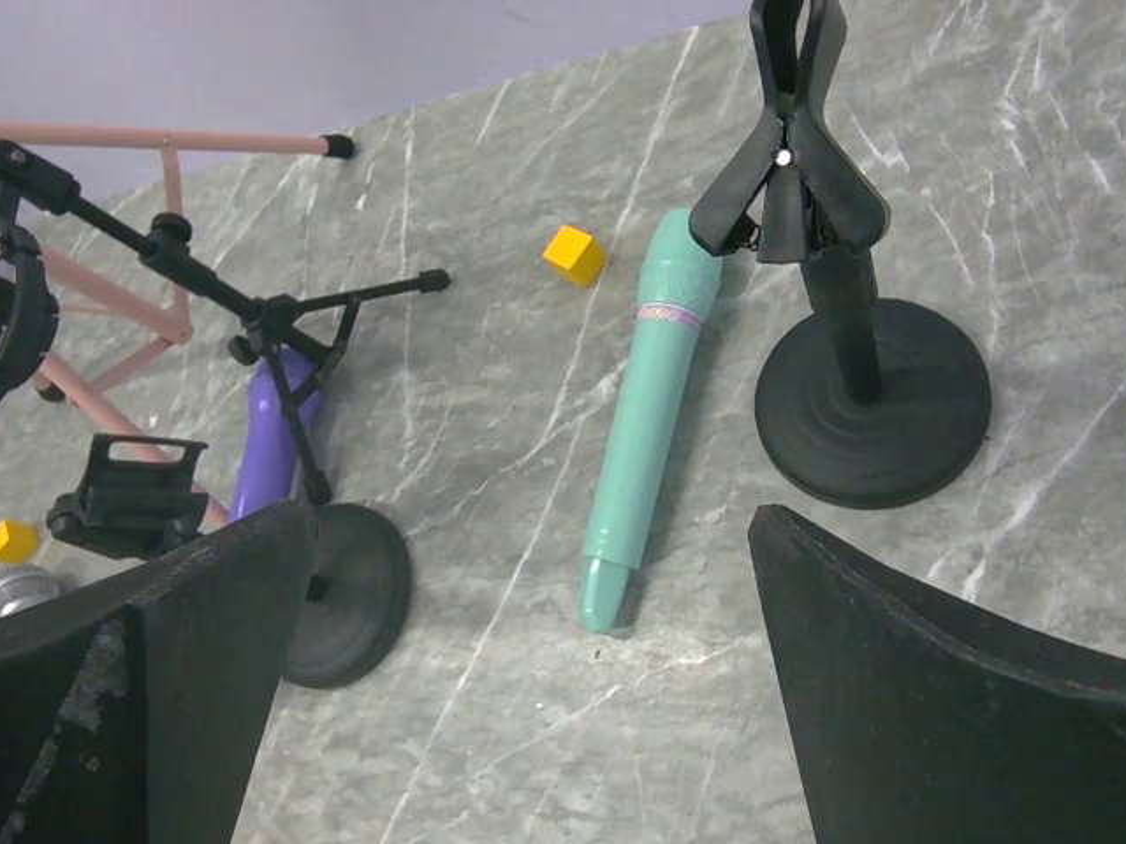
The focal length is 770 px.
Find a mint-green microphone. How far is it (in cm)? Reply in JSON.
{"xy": [676, 289], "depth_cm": 41.3}
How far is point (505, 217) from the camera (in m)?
0.544
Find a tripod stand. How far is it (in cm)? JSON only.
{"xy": [871, 387], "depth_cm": 35.8}
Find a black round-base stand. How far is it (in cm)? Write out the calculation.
Position in the image: (354, 611)
Edge pixels: (337, 686), (372, 510)
Size in pixels = √((372 - 337)² + (686 - 510)²) = 179 px
Real size ≈ 10.7 cm
Depth = focal length × real size / size in pixels = 770 × 10.7 / 179 = 46.0 cm
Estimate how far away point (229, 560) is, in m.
0.112
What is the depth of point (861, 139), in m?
0.442
